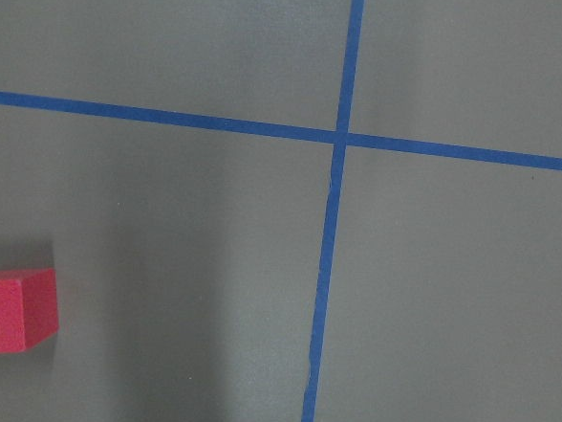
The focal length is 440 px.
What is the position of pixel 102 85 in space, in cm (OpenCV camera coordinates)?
(-14.1, -9.9, 35.1)

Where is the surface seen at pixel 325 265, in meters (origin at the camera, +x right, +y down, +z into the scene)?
(0.036, 0.045, 0.361)

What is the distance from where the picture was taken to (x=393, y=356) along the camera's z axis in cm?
36.7

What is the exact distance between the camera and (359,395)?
1.206 ft

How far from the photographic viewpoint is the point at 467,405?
0.370 m

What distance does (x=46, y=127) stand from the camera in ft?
1.152

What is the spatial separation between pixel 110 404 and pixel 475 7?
1.441 feet

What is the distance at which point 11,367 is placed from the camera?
360 mm

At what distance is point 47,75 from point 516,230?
40.0cm

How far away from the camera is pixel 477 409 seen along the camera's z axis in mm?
370

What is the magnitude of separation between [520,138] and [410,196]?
10.3 cm

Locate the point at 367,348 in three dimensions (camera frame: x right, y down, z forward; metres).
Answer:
(0.072, 0.114, 0.366)

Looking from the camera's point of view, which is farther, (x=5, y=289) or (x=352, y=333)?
(x=352, y=333)

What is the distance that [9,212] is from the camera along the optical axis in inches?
13.93

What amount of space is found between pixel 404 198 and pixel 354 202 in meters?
0.042

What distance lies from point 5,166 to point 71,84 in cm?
8.3

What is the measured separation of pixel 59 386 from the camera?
1.186ft

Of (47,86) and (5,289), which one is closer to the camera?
(5,289)

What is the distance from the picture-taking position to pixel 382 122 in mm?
357

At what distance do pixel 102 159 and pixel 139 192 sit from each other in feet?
0.128

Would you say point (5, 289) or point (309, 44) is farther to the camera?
point (309, 44)
